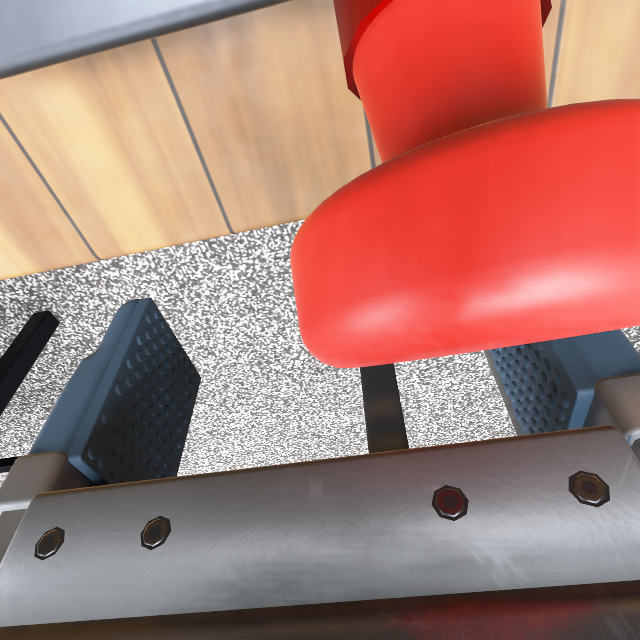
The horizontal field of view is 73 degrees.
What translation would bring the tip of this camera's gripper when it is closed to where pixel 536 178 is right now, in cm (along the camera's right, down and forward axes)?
(1.0, -0.6, -10.9)

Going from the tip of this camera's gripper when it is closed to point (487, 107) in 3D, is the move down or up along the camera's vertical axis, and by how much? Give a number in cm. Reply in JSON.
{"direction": "up", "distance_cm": 1.6}

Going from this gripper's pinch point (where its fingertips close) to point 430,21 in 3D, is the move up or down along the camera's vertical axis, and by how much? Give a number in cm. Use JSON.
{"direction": "up", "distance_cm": 2.3}

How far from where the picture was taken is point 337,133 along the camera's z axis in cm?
22.3

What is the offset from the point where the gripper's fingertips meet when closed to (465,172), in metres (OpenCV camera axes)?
(0.007, -0.007, -0.107)

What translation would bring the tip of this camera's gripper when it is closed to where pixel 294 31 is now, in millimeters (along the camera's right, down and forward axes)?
(-13, -128, 61)

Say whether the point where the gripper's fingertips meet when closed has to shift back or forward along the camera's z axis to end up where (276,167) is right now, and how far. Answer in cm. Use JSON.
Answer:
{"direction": "forward", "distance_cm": 10.3}

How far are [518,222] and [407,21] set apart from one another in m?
0.024

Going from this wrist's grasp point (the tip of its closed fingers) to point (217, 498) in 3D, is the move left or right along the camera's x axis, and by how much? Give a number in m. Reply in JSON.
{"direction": "left", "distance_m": 0.017}

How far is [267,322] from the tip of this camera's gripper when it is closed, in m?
1.255

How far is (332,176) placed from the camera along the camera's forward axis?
0.783ft

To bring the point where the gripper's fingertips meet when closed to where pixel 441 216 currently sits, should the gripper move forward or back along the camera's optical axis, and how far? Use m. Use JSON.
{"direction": "back", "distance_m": 0.107}

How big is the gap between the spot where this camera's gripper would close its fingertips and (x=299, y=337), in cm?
129.4

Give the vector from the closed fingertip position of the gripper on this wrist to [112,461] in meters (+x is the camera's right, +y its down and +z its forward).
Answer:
(-0.048, 0.033, -0.035)

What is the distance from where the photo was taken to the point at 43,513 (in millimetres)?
71

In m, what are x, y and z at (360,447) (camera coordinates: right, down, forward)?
(0.178, 0.560, 1.885)

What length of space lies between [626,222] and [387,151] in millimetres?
23

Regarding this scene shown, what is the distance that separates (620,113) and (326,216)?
0.018m

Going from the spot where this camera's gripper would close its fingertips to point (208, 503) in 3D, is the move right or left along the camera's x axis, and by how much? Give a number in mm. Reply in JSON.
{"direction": "left", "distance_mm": 18}

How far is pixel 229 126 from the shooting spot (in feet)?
0.722
